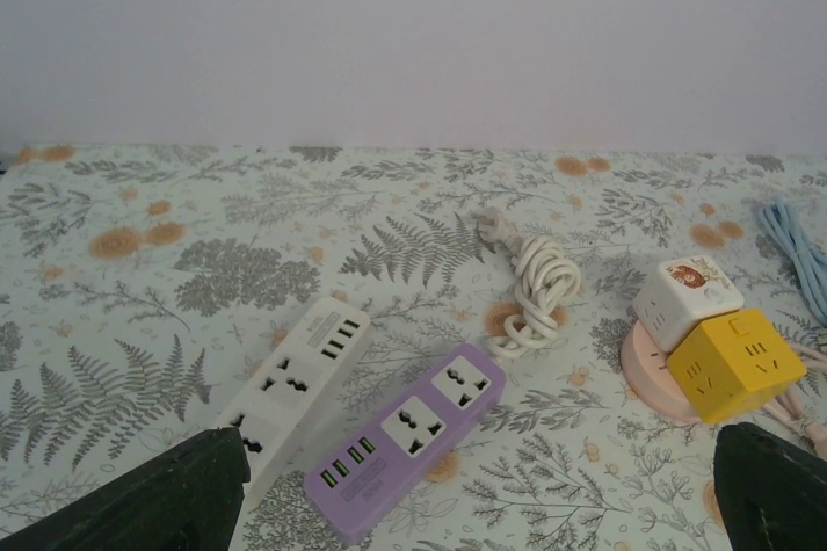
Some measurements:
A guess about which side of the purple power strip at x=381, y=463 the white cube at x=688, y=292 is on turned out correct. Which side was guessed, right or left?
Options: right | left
right
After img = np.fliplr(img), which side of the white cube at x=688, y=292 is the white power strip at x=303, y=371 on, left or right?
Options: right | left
right
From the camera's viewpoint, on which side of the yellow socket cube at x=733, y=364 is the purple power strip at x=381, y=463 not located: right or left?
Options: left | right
right
